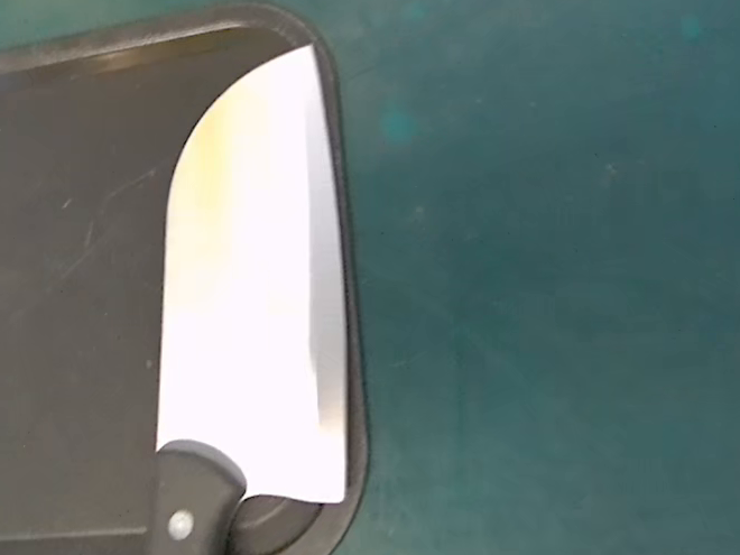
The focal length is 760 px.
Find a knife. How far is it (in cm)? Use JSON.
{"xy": [257, 371], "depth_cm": 26.6}
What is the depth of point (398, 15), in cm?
30.8
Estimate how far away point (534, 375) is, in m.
0.25
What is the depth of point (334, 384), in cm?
26.1
